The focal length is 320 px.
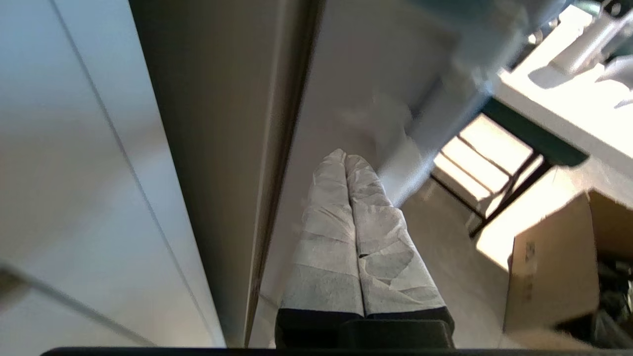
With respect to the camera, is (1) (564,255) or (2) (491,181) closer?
(1) (564,255)

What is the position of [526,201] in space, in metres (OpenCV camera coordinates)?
(1.009, 0.093, 1.522)

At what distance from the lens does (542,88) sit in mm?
560

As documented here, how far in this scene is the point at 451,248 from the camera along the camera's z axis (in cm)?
133.8

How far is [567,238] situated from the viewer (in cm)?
109.9

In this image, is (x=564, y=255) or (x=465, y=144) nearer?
(x=564, y=255)

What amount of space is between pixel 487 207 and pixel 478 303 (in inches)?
18.06

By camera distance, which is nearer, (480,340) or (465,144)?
(480,340)

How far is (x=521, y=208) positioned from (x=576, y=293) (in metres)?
0.593

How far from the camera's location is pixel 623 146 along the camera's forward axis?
0.553m

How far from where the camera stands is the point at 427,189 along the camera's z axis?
1492 mm

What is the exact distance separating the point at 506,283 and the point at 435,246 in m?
0.306

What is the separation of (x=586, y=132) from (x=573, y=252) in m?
0.694

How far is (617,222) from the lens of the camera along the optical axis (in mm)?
1233

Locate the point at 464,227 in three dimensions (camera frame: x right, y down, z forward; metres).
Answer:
(0.654, 0.194, 1.403)

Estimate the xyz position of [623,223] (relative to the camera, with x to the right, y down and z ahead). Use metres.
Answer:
(1.188, 0.156, 1.231)

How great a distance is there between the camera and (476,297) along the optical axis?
1238 millimetres

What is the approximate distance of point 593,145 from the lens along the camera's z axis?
22.51 inches

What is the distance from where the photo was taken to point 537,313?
112.0 centimetres

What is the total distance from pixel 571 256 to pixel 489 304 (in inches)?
13.14

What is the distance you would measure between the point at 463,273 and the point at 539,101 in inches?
35.52
